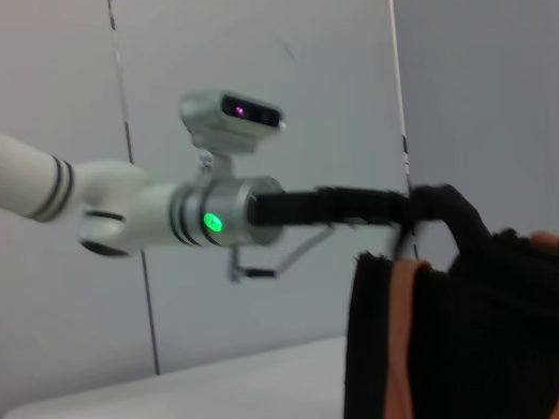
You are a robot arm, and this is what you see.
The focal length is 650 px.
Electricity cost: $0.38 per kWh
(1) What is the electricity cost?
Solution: $0.38 per kWh
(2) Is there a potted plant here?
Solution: No, there is no potted plant in view.
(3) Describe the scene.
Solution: A white robot arm with a glowing green light and a small camera mounted on top reaches in from the left. At the right is a black item with an orange strip, close to the view and partly cut off. Behind them are a pale surface and a grey wall with vertical seams.
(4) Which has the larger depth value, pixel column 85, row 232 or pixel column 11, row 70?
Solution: pixel column 11, row 70
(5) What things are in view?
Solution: A white robot arm, a mounted camera, a black and orange item, a pale surface and a grey panelled wall.
